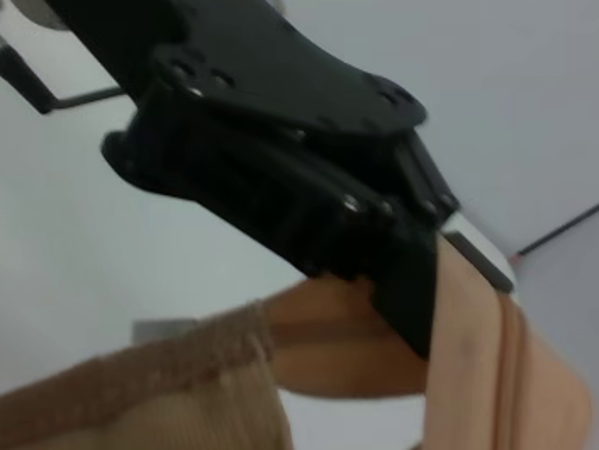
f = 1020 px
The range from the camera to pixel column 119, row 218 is 20 in.
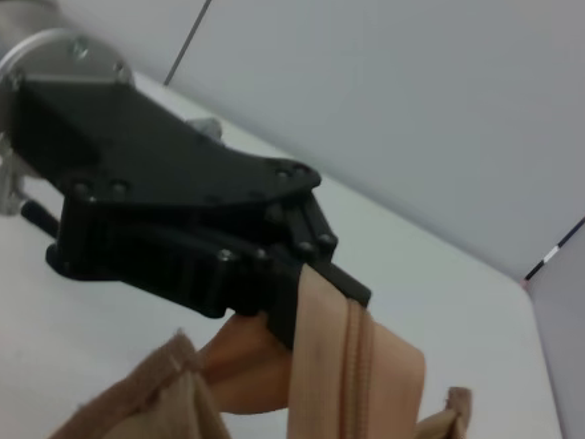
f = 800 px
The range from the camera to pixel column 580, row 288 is 28 in.
